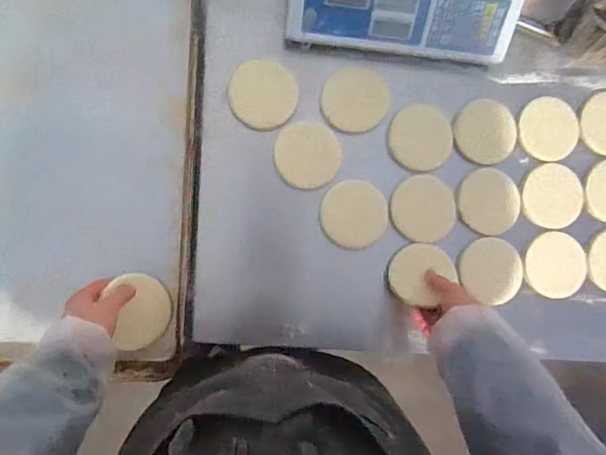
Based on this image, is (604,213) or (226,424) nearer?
(226,424)

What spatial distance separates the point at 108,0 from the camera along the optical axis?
0.673 metres

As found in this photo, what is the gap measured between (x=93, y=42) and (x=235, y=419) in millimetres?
559

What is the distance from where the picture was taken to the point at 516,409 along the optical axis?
47.4cm

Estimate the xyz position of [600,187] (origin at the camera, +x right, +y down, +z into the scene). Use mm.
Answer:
(470, -63, 741)

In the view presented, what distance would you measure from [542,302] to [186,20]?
0.705m

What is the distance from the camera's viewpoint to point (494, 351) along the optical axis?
529 mm

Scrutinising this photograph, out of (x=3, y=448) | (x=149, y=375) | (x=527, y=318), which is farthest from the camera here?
(x=527, y=318)

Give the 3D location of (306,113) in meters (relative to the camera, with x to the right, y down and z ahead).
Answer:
(0.005, -0.173, 0.712)

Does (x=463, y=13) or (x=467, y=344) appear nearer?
(x=467, y=344)

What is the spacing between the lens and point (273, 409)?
0.456 m

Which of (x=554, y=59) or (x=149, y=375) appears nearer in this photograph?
(x=149, y=375)

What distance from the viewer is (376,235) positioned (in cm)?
69.6

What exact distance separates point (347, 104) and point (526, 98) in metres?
0.287

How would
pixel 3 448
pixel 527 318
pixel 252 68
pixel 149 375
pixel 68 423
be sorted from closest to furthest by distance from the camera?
pixel 3 448
pixel 68 423
pixel 149 375
pixel 252 68
pixel 527 318

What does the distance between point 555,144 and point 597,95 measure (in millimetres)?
112

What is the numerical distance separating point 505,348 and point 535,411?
7.8 centimetres

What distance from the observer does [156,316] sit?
67.0 cm

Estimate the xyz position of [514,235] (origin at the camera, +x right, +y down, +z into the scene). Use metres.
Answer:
(0.331, 0.012, 0.733)

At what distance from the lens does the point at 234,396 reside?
0.491 meters

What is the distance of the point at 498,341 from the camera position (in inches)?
21.18

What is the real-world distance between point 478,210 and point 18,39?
71.2cm

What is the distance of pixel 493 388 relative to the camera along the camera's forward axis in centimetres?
49.6
